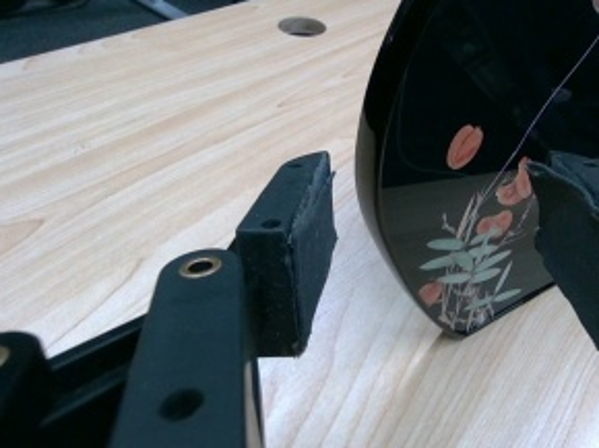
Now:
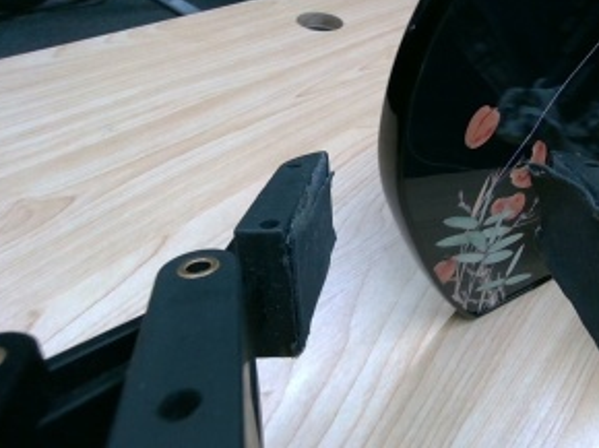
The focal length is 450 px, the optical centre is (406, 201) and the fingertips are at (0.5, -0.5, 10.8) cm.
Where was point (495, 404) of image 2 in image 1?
[485, 429]
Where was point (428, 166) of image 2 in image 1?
[417, 173]
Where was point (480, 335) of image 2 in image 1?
[468, 355]
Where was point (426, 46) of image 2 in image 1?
[409, 51]
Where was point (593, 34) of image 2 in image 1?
[580, 46]
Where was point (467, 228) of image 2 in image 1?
[452, 249]
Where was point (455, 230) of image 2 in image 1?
[439, 252]
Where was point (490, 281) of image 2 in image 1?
[478, 300]
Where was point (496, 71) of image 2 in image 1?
[486, 71]
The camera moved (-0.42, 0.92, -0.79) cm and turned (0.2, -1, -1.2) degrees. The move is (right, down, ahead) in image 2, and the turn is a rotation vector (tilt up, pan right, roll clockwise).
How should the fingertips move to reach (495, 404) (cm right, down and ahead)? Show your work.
Match in image 1: (485, 429)
Lens distortion: small
Without the rotation = (485, 429) rotated by (-0.2, 1, 1.2) degrees = (488, 433)
Disparity in y = 433 - 404 = 29 px
Pixels from centre = 433 - 201 = 232 px
Depth = (focal length * move down - pixels from centre * move ahead) / disparity = (450 * 0.92 - 232 * (-0.79)) / 29 = (414 - (-183.28)) / 29 = 597.28 / 29 = 20.6 cm
Right of the camera = (x - centre x) * depth / focal length = (495 - 406) * 20.6 / 450 = 4.1 cm
Down from the camera = (y - centre y) * depth / focal length = (404 - 201) * 20.6 / 450 = 9.3 cm
Offset = (right, down, depth) - fingertips = (4.1, 9.3, 20.6) - (0.5, -0.5, 10.8) = (3.6, 9.8, 9.8) cm
Would the fingertips close on that exact spot? no
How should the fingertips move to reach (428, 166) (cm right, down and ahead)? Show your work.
Match in image 1: (417, 173)
Lens distortion: small
Without the rotation = (417, 173) rotated by (-0.2, 1, 1.2) degrees = (425, 175)
Disparity in y = 175 - 166 = 9 px, too small to triangulate
Depth: about 15.9 cm
Right of the camera = (x - centre x) * depth / focal length = (428 - 406) * 15.9 / 450 = 0.8 cm
Down from the camera = (y - centre y) * depth / focal length = (166 - 201) * 15.9 / 450 = -1.2 cm
Offset = (right, down, depth) - fingertips = (0.8, -1.2, 15.9) - (0.5, -0.5, 10.8) = (0.3, -0.7, 5.1) cm
Would the fingertips close on that exact spot? no
